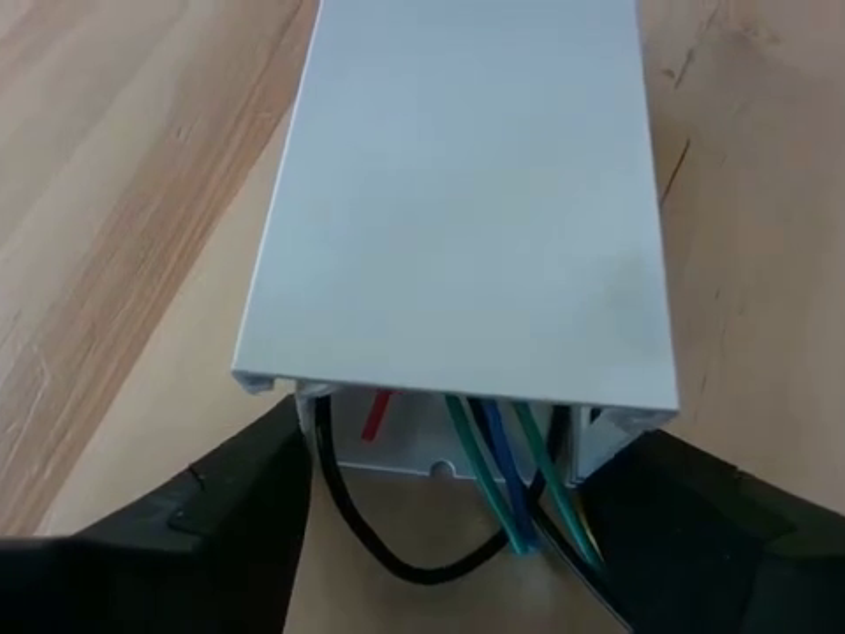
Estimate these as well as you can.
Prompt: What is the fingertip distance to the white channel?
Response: Approximately 0.046 meters.

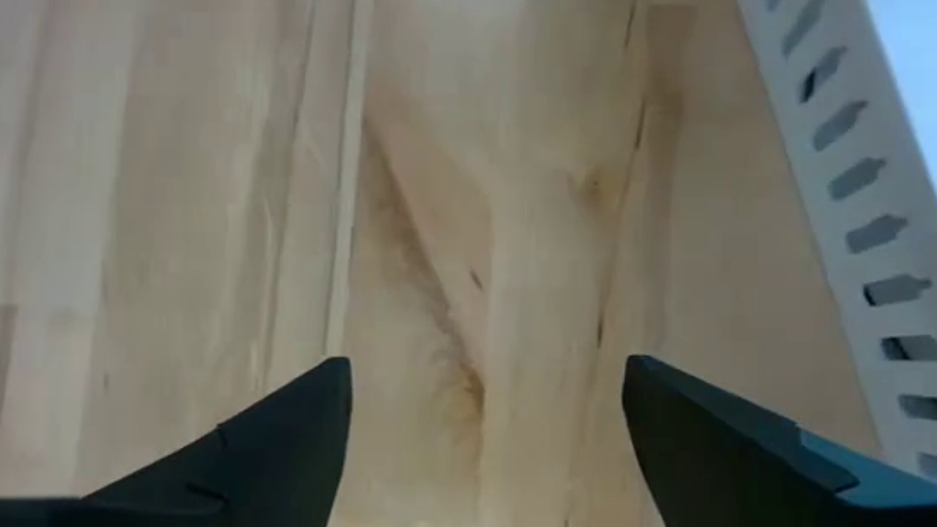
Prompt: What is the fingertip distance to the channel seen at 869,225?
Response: Approximately 0.107 meters.

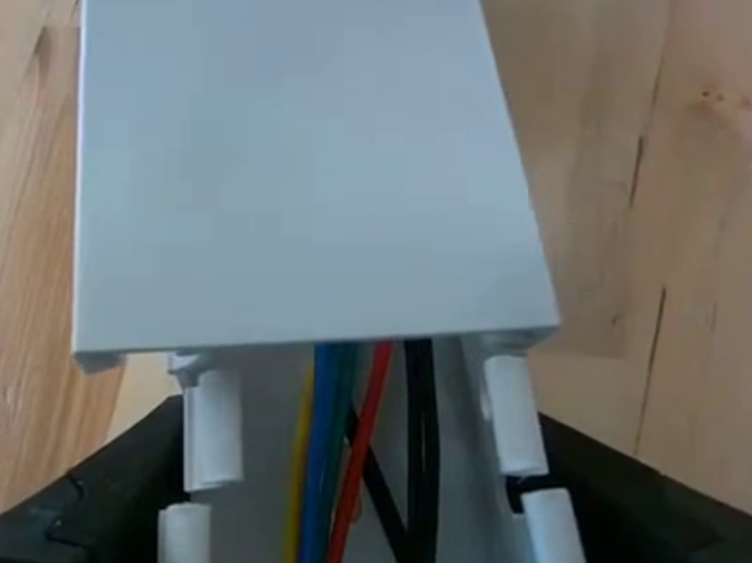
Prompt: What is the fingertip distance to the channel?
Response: Approximately 0.039 meters.

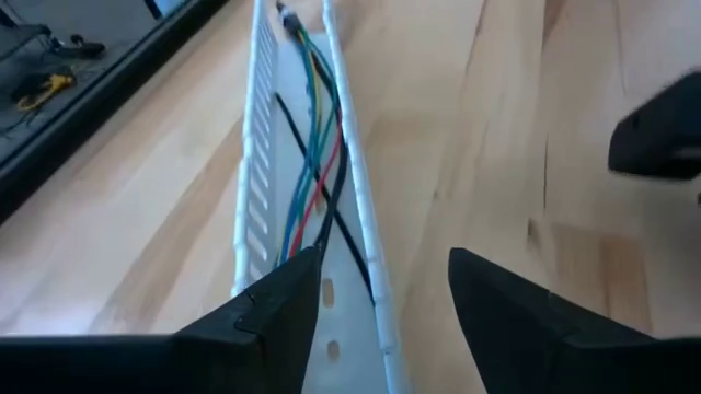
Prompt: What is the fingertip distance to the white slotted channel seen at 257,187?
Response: Approximately 0.096 meters.

